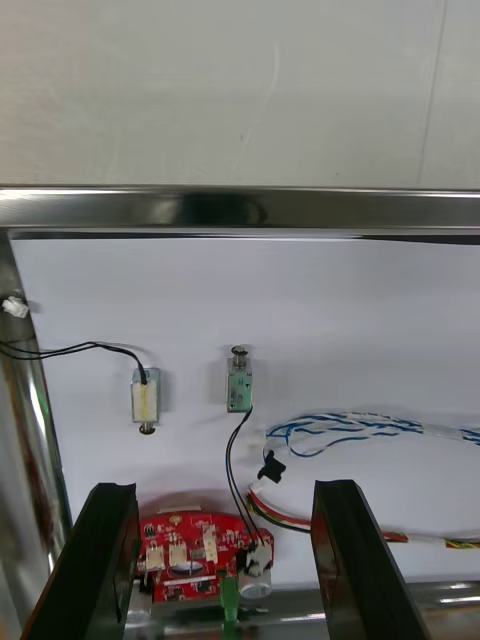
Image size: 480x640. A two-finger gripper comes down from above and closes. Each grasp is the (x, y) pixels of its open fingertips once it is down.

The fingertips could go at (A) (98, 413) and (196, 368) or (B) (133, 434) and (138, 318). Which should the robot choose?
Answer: A

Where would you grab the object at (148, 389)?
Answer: [[89, 400], [198, 368]]

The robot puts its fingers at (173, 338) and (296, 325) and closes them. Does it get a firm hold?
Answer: No

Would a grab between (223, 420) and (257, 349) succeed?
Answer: Yes

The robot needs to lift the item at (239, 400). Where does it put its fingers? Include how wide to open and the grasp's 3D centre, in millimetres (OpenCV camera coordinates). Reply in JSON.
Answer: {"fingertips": [[201, 390], [276, 384]], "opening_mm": 33, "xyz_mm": [4, 33, 171]}

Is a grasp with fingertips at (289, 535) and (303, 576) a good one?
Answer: No

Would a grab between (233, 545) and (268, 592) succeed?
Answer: Yes

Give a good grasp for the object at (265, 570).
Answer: [[241, 551], [272, 583]]

